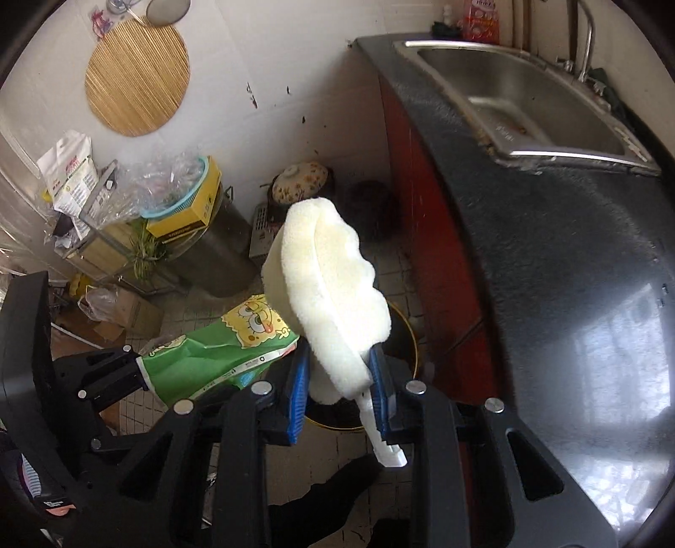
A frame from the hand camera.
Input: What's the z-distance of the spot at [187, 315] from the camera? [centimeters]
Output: 115.8 centimeters
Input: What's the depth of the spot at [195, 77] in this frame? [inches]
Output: 22.3 inches
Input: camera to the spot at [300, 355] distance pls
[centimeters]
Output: 9.4 centimeters
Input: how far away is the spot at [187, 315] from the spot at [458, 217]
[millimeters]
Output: 1333 millimeters
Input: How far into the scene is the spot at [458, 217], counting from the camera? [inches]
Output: 7.3 inches
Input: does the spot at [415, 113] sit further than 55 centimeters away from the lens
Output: No
